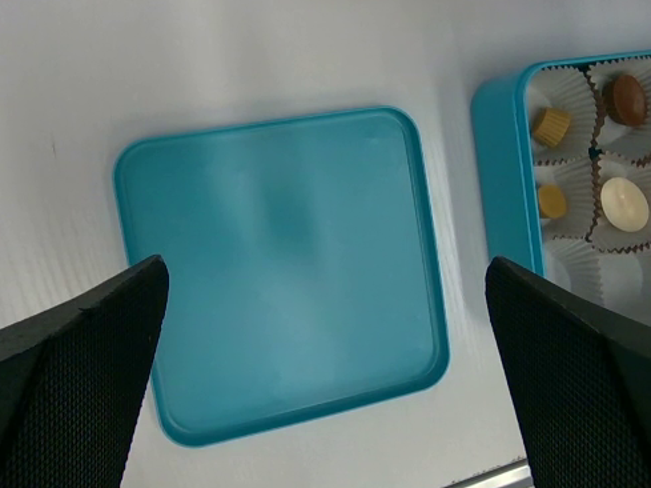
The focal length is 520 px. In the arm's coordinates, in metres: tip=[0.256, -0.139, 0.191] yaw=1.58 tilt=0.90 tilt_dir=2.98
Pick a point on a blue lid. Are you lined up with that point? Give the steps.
Blue lid: pixel (290, 231)
Going straight down, the gripper lands at: (266, 236)
Gap right in the image: about 0.015 m
Gap up in the image: about 0.003 m
Image right, in the arm's axes = (cos(yaw), sin(yaw)) = (cos(1.58), sin(1.58)) = (-0.009, 1.000)
Image up, in the arm's axes = (-sin(yaw), cos(yaw)) = (-1.000, -0.009)
Move = gap right * image right + gap up * image up = 0.015 * (-0.009, 1.000) + 0.003 * (-1.000, -0.009) = (-0.003, 0.015) m
New position = tip + move = (0.256, -0.139) + (-0.003, 0.015) = (0.253, -0.124) m
Length of the move = sqrt((-0.003)^2 + 0.015^2) = 0.015 m
Lined up (within 0.02 m)? 0.015 < 0.02, so yes
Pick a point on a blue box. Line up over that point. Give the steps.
Blue box: pixel (501, 123)
Going straight down, the gripper lands at: (266, 236)
Gap right in the image: about 0.138 m
Gap up in the image: about 0.070 m
Image right, in the arm's axes = (cos(yaw), sin(yaw)) = (cos(1.58), sin(1.58)) = (-0.009, 1.000)
Image up, in the arm's axes = (-sin(yaw), cos(yaw)) = (-1.000, -0.009)
Move = gap right * image right + gap up * image up = 0.138 * (-0.009, 1.000) + 0.070 * (-1.000, -0.009) = (-0.071, 0.137) m
New position = tip + move = (0.256, -0.139) + (-0.071, 0.137) = (0.185, -0.002) m
Length of the move = sqrt((-0.071)^2 + 0.137^2) = 0.154 m
Lined up before moving (within 0.02 m)? 0.154 >= 0.02, so no
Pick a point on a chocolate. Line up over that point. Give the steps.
Chocolate: pixel (625, 98)
Going straight down, the gripper lands at: (266, 236)
Gap right in the image: about 0.242 m
Gap up in the image: about 0.094 m
Image right, in the arm's axes = (cos(yaw), sin(yaw)) = (cos(1.58), sin(1.58)) = (-0.009, 1.000)
Image up, in the arm's axes = (-sin(yaw), cos(yaw)) = (-1.000, -0.009)
Move = gap right * image right + gap up * image up = 0.242 * (-0.009, 1.000) + 0.094 * (-1.000, -0.009) = (-0.096, 0.241) m
New position = tip + move = (0.256, -0.139) + (-0.096, 0.241) = (0.160, 0.102) m
Length of the move = sqrt((-0.096)^2 + 0.241^2) = 0.259 m
Lined up before moving (within 0.02 m)? 0.259 >= 0.02, so no
